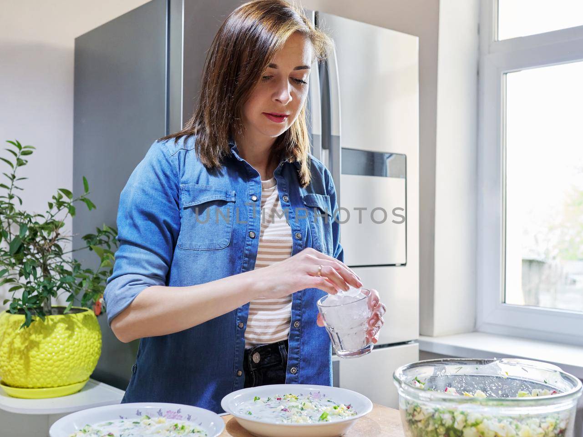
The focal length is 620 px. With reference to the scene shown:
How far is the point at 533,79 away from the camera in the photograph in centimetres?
245

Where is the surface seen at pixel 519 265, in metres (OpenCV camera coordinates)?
(0.92, 0.19, 2.50)

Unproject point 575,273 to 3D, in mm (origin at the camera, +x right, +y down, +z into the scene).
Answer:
(1065, 209, 2316)

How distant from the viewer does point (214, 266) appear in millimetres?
1197

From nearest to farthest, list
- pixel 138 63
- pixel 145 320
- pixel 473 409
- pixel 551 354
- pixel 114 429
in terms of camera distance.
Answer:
pixel 473 409, pixel 114 429, pixel 145 320, pixel 138 63, pixel 551 354

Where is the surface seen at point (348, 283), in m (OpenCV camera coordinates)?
(0.09, 0.10, 0.98)

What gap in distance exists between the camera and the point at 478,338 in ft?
7.94

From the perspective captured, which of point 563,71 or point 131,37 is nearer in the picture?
point 131,37

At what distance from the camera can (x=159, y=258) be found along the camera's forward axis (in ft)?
3.64

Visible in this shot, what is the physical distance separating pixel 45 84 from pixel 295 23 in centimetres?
112

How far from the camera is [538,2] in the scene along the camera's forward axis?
2418 millimetres

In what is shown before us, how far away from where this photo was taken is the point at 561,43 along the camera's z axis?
231 cm

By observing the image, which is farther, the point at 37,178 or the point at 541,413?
the point at 37,178

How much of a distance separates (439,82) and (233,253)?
61.0 inches

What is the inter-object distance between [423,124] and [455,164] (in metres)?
0.21

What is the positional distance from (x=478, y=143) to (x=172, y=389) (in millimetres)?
1869

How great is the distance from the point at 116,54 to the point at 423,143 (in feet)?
4.17

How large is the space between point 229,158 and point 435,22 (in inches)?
60.9

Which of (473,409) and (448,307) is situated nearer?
(473,409)

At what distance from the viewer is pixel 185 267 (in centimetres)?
117

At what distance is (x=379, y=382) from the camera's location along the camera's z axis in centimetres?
208

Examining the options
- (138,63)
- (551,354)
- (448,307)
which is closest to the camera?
(138,63)

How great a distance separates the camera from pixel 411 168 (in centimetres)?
222
